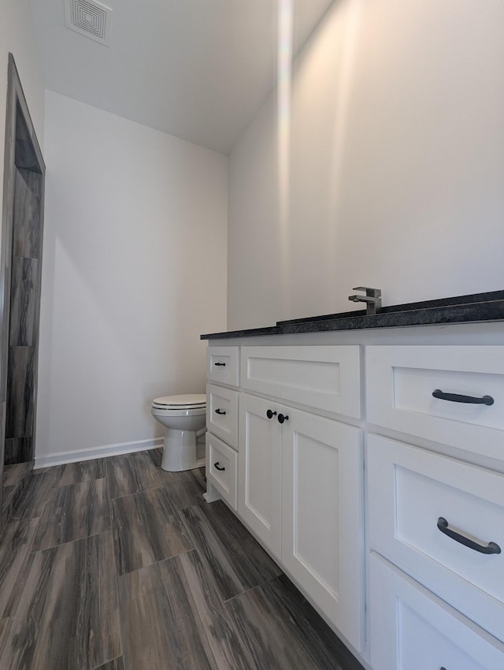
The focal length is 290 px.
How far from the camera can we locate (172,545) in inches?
45.4

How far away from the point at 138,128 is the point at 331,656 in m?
3.07

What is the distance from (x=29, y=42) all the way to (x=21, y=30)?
196 millimetres

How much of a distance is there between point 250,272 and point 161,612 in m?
1.88

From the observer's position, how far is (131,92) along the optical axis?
1.97 metres

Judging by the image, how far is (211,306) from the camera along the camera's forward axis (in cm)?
250

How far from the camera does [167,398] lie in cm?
190

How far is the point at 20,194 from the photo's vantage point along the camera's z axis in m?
1.78

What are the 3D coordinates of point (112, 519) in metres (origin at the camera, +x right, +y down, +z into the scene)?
(-0.64, 0.85, 1.33)

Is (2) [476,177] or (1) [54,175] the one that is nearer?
(2) [476,177]

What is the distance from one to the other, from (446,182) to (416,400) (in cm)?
86

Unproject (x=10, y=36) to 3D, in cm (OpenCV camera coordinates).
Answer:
(-100, -124, 120)

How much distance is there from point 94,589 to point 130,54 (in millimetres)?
2635

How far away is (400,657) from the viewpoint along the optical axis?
0.56 metres

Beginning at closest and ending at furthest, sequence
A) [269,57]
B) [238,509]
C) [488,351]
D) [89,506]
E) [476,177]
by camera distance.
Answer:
1. [488,351]
2. [476,177]
3. [238,509]
4. [89,506]
5. [269,57]

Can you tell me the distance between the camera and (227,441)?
127cm

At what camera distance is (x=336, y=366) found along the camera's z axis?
0.72 m

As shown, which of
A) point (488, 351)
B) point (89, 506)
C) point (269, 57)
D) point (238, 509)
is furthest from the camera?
point (269, 57)

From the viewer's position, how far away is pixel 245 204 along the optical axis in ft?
7.48

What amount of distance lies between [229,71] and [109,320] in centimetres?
183

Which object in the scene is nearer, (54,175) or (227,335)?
(227,335)

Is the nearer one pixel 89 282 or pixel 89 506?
pixel 89 506

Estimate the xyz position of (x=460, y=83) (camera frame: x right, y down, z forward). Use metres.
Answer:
(0.69, -0.83, 0.95)
